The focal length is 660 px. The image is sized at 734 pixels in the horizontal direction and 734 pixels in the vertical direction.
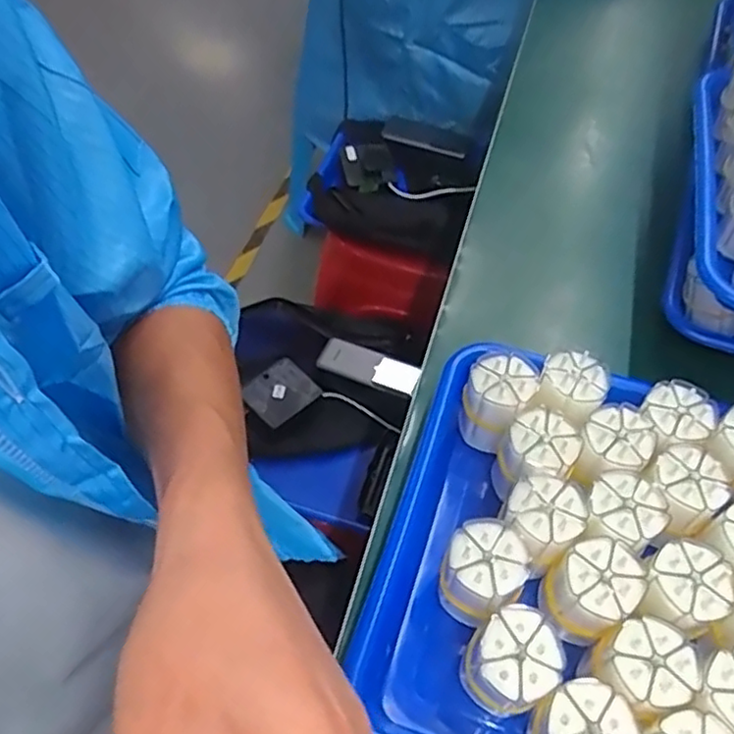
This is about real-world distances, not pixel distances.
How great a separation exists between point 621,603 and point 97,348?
274 mm

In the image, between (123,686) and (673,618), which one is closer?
(123,686)

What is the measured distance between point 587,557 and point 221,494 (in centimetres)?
17.7

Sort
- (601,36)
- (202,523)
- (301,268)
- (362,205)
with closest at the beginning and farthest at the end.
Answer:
(202,523) → (362,205) → (601,36) → (301,268)

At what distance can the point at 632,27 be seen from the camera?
3.192 ft

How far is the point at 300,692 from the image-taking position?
0.20 m

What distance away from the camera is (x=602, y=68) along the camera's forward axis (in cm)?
103.2

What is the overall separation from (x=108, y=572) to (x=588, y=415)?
26.9 centimetres

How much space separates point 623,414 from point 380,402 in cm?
44.9

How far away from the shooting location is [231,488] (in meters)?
0.27

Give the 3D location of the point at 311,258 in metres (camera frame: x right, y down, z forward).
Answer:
(-0.132, -0.257, 1.564)

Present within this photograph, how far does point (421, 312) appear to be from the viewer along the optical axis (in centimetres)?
90.7

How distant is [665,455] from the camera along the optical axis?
35.1 cm

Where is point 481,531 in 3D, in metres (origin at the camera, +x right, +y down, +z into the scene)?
(0.056, 0.080, 0.322)

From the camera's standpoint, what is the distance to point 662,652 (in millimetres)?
294

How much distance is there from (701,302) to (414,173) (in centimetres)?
61.5

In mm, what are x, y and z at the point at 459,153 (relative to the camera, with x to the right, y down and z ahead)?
(129, -297, 917)

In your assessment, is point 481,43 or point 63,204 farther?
point 481,43

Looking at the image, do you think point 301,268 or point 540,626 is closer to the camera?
point 540,626

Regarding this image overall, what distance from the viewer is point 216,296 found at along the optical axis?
1.337 feet

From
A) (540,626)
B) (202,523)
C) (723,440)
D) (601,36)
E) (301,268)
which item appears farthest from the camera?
(301,268)

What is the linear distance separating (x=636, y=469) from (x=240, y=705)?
0.785ft

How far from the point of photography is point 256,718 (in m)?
0.20
